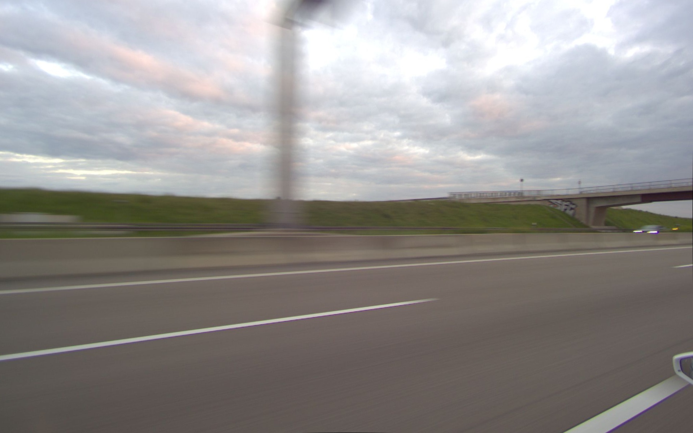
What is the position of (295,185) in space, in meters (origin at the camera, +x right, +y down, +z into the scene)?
(-1.72, -1.03, 11.42)

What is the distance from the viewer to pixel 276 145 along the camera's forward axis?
1124cm

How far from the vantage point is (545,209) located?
61.2 meters

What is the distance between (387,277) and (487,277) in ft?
8.61

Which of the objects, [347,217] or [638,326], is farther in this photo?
[347,217]

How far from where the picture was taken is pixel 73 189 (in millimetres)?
29171

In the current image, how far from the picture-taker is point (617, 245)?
66.0 feet

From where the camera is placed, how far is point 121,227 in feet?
76.6

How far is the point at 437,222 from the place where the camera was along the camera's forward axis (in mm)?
44373

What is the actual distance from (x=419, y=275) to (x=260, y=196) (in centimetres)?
3138

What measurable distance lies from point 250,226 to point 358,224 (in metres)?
11.4

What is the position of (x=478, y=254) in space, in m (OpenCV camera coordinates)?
(5.13, 1.35, 14.15)

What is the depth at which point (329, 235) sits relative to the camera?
37.2 feet

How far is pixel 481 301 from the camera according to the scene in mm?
6428

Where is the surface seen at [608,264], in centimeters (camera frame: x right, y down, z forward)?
(894, 150, 1224)

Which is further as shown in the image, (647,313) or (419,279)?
(419,279)

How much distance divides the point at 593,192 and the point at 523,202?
11.7 m

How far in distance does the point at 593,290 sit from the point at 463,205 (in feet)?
151

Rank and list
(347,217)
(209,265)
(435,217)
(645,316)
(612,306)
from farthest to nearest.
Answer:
(435,217) → (347,217) → (209,265) → (612,306) → (645,316)

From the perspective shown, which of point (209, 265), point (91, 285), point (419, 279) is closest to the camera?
point (91, 285)

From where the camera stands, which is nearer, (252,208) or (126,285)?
(126,285)

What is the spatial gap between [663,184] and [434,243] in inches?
2359

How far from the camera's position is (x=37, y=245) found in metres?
7.51
